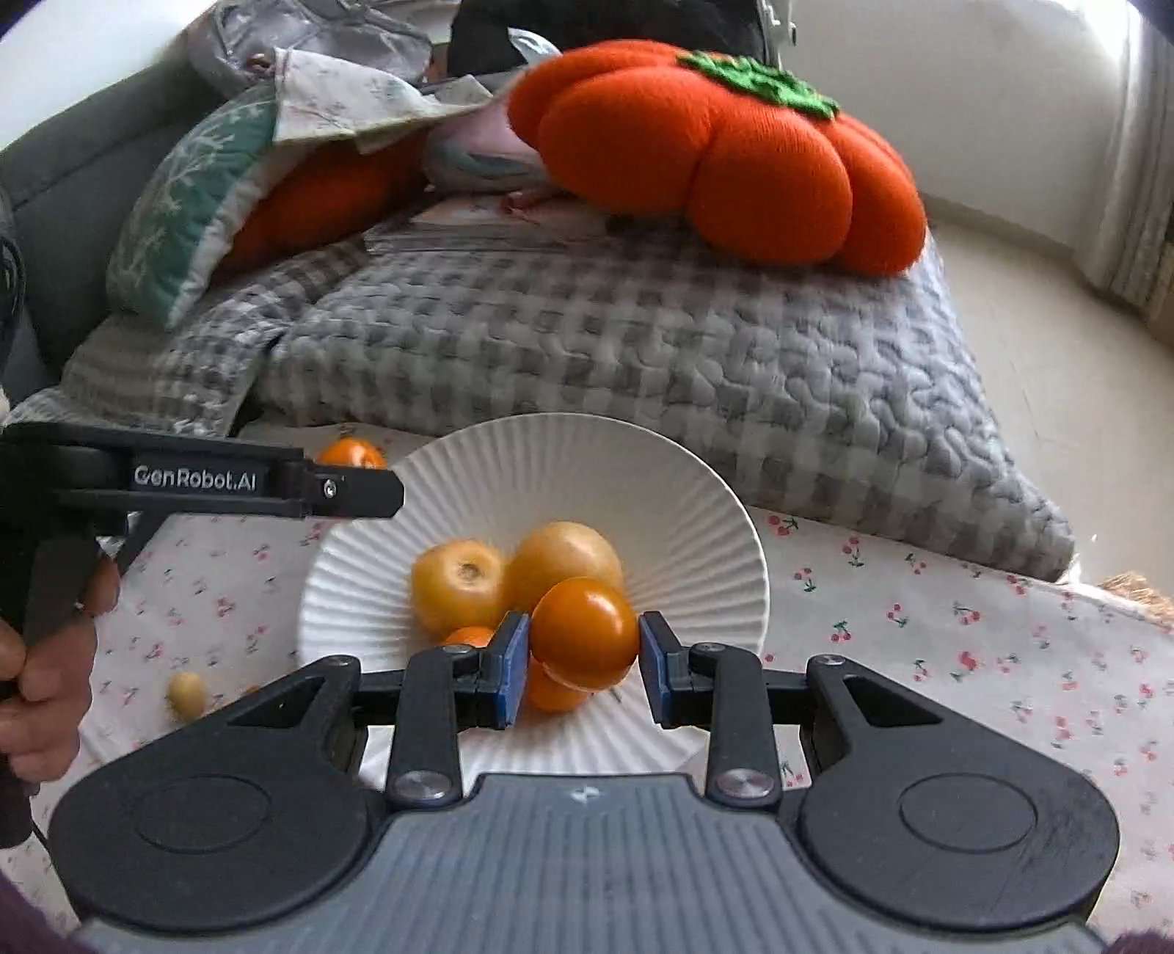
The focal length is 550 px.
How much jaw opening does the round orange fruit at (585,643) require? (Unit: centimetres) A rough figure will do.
3 centimetres
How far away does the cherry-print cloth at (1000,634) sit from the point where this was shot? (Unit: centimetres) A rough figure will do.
22 centimetres
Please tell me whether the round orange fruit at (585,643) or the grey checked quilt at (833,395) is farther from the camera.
the grey checked quilt
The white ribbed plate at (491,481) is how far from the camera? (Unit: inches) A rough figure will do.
11 inches
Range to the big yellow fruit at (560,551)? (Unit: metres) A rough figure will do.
0.23 metres
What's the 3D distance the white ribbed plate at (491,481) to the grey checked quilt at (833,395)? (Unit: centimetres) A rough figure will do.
19 centimetres
